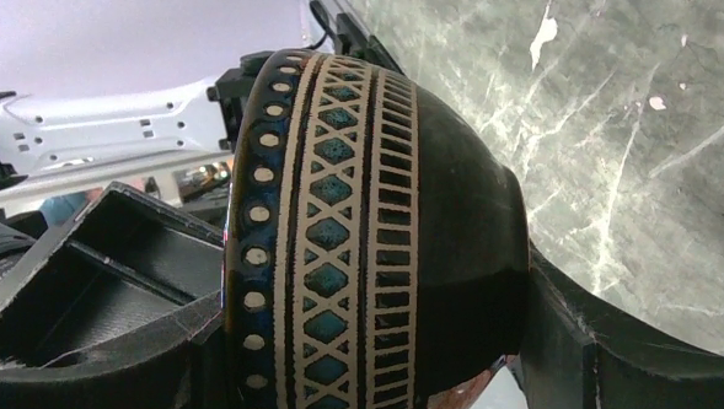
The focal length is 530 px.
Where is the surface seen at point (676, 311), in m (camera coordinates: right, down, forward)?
(0.142, 0.048, 0.225)

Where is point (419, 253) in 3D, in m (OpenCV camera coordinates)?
(0.011, 0.009, 0.102)

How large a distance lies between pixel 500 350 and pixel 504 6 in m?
0.240

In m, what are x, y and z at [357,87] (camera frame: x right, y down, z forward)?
(-0.001, -0.025, 0.113)

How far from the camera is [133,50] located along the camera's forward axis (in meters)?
0.749

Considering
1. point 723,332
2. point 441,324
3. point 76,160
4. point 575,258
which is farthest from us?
point 76,160

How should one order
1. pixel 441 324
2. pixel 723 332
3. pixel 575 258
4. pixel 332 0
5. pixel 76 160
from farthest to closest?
pixel 332 0 → pixel 76 160 → pixel 575 258 → pixel 723 332 → pixel 441 324

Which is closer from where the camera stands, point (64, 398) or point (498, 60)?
point (64, 398)

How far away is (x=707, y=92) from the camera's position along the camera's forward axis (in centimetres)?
18.4

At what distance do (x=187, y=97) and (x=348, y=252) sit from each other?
0.422m

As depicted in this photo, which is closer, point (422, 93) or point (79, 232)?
point (422, 93)

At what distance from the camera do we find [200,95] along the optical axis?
1.568 ft

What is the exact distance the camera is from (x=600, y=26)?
0.230 metres

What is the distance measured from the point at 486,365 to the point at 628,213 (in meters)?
0.163

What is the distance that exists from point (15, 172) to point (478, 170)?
19.74 inches

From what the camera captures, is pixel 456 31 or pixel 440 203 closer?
pixel 440 203

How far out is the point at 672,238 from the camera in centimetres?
21.7

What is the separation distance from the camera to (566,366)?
9.2 centimetres

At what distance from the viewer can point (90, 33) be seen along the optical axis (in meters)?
0.716

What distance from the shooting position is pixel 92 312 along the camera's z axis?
0.588 ft

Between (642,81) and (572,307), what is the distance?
162 millimetres

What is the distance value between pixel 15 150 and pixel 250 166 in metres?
0.476

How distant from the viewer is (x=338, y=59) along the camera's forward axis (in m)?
0.123
